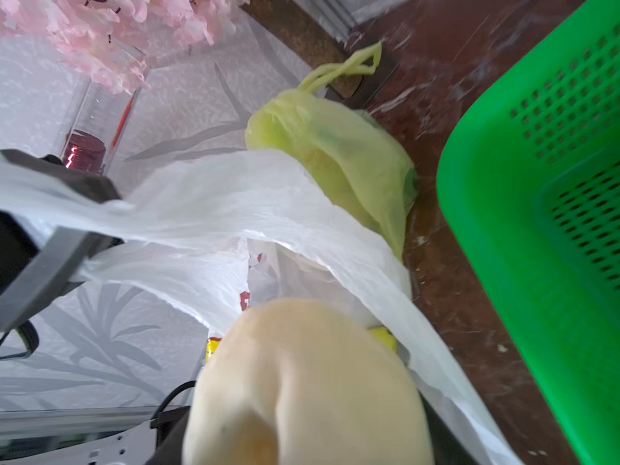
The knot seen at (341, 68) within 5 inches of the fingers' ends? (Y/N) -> N
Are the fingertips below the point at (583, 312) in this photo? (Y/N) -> Y.
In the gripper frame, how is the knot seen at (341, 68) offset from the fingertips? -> Move 1.4 inches right, 4.5 inches up and 11.5 inches forward.
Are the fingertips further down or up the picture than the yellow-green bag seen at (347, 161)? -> In the picture, the fingertips appear further down.
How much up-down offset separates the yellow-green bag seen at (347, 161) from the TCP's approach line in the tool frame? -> You need 1.2 inches up.
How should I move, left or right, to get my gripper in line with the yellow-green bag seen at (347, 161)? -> My answer: right.
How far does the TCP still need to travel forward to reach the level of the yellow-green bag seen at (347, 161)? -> 8.3 inches forward.
